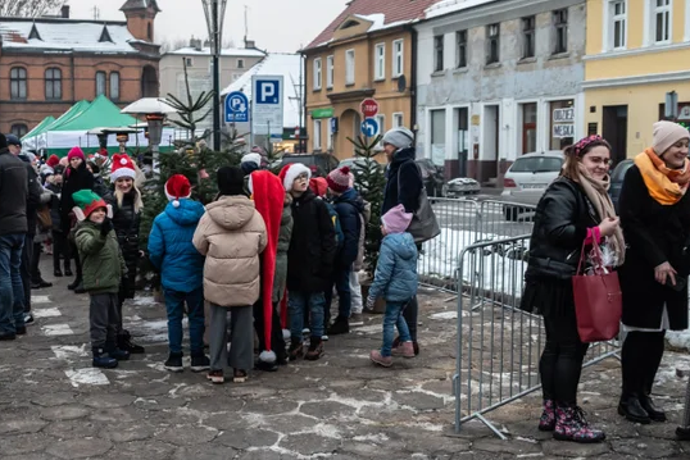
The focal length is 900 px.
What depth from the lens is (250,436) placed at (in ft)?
19.2

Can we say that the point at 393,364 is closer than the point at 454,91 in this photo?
Yes

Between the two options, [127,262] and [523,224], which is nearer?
[127,262]

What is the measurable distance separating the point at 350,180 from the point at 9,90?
5909 centimetres

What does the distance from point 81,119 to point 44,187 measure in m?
11.8

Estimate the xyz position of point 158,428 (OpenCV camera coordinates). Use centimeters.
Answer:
(-125, 134, 598)

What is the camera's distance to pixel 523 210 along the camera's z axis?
10.8 meters

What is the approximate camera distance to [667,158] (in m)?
5.85

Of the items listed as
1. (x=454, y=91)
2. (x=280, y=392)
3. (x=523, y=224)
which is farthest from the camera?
(x=454, y=91)

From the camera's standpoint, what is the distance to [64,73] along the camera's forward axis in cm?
6387

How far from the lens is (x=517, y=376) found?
264 inches

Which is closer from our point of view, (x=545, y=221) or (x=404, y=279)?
(x=545, y=221)

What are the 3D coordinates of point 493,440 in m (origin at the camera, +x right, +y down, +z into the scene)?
(0.92, 1.33, 5.83)

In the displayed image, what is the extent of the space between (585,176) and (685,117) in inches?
927

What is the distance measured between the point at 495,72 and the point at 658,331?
3050cm

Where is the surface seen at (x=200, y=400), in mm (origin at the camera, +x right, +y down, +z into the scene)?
(-1085, 1281, 6710)

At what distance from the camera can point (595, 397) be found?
688cm

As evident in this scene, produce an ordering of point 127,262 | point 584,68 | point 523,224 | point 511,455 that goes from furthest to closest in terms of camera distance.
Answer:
point 584,68 → point 523,224 → point 127,262 → point 511,455

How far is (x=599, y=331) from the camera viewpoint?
17.8 feet

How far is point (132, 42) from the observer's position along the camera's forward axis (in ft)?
222

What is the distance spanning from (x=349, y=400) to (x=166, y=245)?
2.04 meters

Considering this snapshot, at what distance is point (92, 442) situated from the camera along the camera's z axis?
18.6 feet

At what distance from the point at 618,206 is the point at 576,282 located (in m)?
0.87
